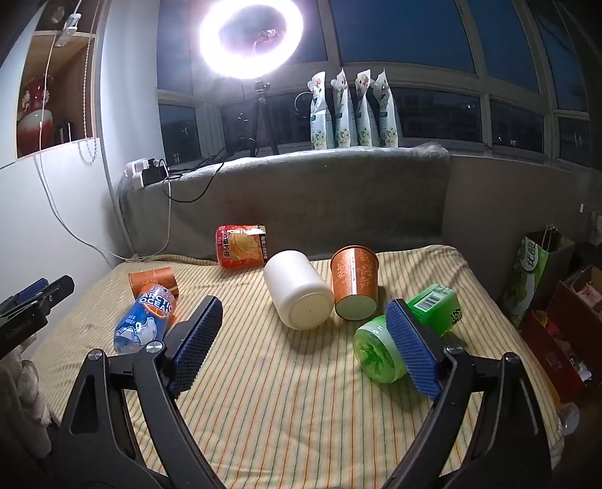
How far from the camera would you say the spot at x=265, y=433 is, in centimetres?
Depth: 15.2 centimetres.

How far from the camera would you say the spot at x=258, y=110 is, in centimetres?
Depth: 49.4 centimetres.

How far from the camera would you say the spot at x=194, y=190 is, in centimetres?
Depth: 47.1 centimetres.

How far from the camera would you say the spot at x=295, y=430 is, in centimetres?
Depth: 15.5 centimetres.

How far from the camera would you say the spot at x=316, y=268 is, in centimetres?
Depth: 41.1 centimetres.

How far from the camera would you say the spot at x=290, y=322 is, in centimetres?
Depth: 26.1 centimetres.

